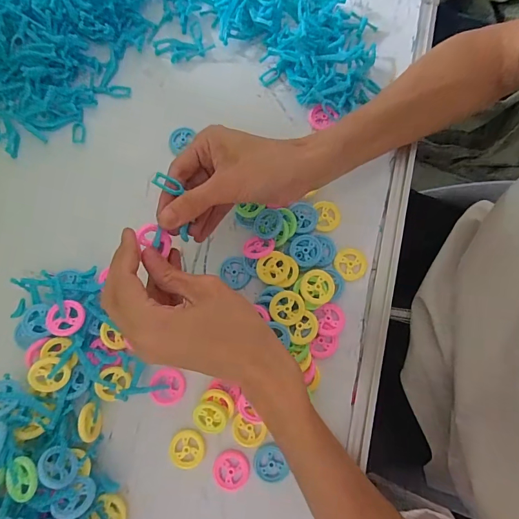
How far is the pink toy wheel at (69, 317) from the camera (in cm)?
30.2
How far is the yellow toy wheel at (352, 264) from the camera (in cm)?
33.2
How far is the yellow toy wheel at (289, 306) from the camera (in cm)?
30.9
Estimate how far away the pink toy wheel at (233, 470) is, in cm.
30.0
